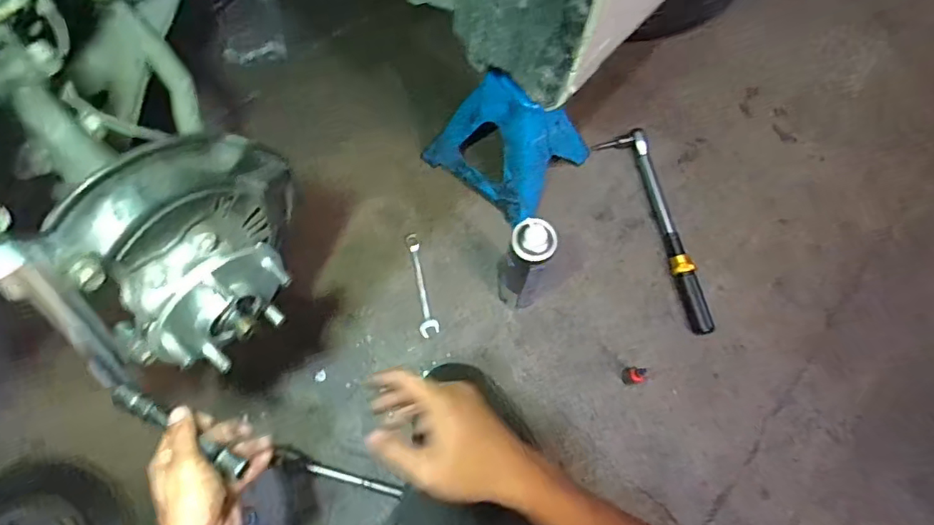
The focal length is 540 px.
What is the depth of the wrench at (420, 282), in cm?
96.9
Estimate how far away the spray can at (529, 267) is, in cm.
84.5
